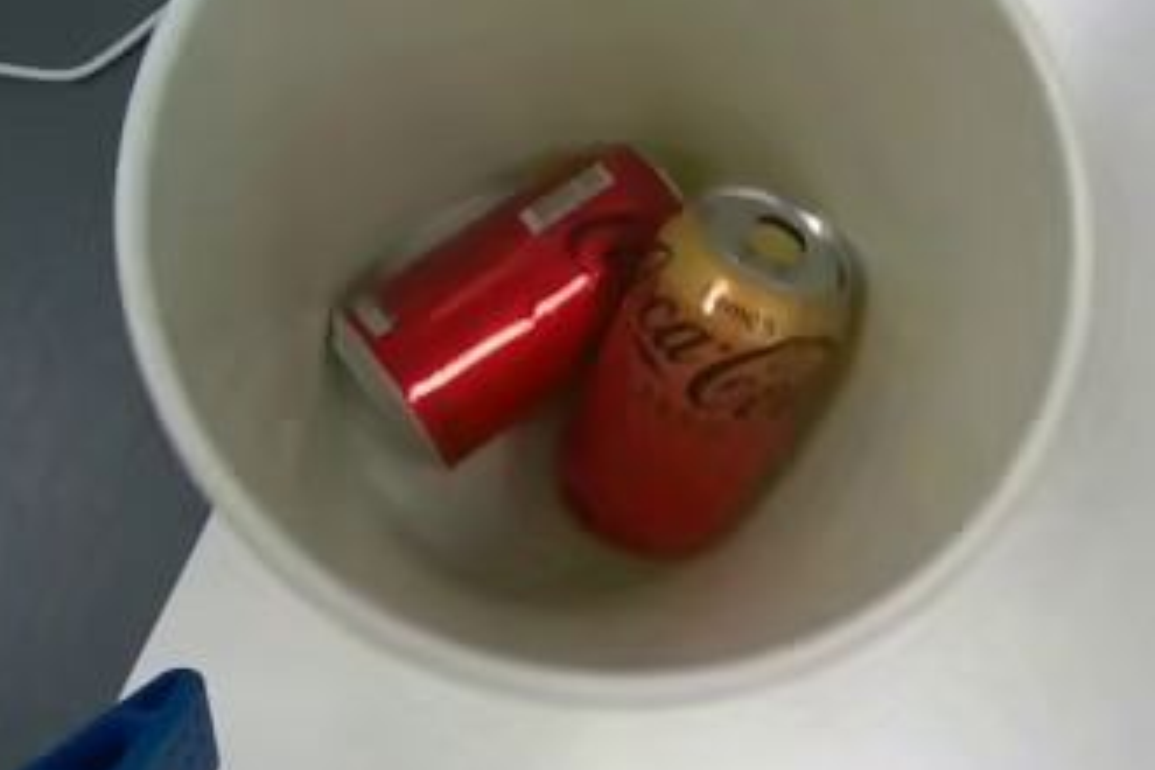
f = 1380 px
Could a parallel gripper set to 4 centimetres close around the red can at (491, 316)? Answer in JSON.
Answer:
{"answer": false}
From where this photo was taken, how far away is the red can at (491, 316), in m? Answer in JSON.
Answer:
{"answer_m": 0.435}
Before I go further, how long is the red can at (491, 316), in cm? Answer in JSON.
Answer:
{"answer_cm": 11.6}
